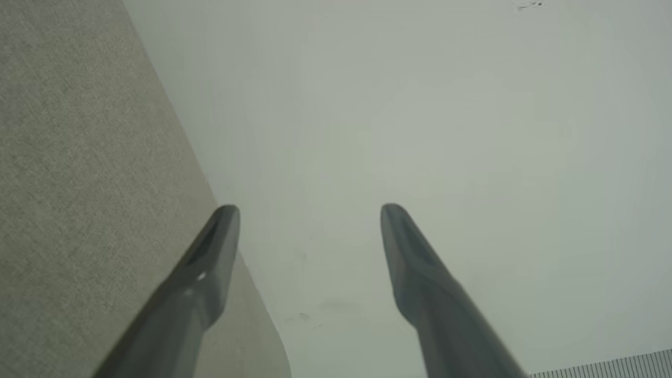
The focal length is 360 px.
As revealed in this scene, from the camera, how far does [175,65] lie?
1.764 ft

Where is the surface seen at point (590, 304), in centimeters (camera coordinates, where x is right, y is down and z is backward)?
(71.4, 32.4, -100.4)

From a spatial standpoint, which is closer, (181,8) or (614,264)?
(181,8)

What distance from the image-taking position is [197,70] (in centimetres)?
54.7

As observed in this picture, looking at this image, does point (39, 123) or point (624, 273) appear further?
point (624, 273)

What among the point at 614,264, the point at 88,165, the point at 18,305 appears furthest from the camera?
the point at 614,264

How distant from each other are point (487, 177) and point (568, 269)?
0.426 meters

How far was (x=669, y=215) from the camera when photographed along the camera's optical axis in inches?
33.75

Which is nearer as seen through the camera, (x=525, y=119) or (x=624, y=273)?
(x=525, y=119)

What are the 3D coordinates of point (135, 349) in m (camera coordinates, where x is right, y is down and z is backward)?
(-0.035, 0.028, -0.059)

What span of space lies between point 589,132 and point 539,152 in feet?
0.323

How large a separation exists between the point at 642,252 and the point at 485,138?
0.628 m

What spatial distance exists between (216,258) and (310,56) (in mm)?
525

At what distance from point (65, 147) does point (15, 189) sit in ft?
0.156

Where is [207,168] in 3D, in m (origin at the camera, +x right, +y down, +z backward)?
(-0.238, -0.038, -0.652)

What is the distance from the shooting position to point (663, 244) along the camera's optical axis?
3.014 ft

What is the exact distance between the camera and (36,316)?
171mm

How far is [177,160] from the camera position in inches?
14.73

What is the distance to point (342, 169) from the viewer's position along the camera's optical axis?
686 mm

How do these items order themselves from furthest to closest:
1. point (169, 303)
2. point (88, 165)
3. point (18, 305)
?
point (88, 165)
point (18, 305)
point (169, 303)

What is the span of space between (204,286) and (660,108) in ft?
2.958

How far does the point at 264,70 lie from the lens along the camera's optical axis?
56.0 centimetres

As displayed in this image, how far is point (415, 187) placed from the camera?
732 mm
